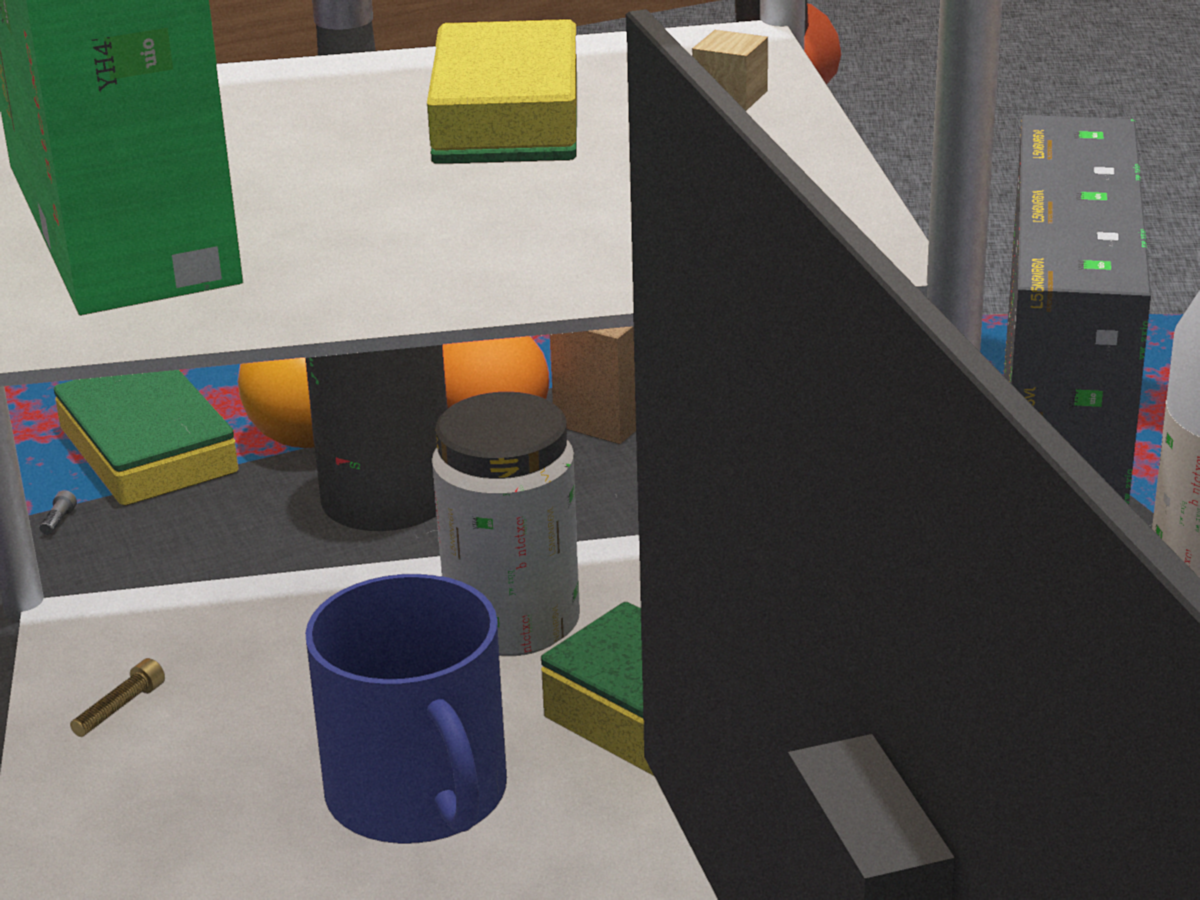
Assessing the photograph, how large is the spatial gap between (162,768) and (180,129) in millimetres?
369

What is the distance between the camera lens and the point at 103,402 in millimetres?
1326

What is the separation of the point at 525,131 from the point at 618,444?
408 mm

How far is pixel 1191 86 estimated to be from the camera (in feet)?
12.228

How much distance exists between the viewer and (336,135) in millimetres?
978

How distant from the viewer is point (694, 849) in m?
0.850

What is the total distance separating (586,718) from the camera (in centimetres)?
106.0

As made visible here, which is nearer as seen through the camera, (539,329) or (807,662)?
(807,662)

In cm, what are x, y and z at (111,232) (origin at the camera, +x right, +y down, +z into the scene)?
(-17.9, -8.0, 82.1)

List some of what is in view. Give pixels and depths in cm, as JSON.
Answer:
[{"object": "sponge", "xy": [503, 93], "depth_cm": 93.5}, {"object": "cube", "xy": [736, 63], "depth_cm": 97.8}]

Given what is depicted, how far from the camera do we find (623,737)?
3.432 feet

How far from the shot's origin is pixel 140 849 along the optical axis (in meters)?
1.011

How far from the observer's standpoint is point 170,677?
1.124m

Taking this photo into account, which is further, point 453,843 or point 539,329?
point 453,843

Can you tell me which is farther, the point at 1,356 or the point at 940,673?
the point at 1,356

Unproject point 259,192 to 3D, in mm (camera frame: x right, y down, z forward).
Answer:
(-141, -107, 927)

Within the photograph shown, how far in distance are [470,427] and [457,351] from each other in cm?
21.7

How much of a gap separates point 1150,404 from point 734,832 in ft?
2.119
